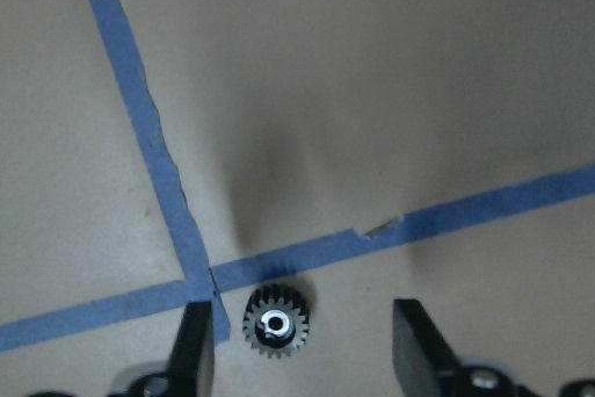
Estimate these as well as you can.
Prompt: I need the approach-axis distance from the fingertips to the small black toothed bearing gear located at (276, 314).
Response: Looks like 16 mm.

